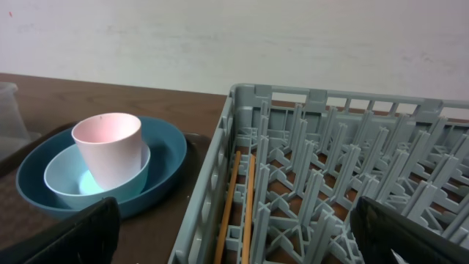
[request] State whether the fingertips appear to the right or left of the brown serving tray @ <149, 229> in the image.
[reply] Right.
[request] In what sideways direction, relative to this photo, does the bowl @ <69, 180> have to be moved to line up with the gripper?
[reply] Right.
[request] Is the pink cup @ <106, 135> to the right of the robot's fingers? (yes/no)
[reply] No.
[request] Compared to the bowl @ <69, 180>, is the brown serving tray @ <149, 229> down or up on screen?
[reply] Down.
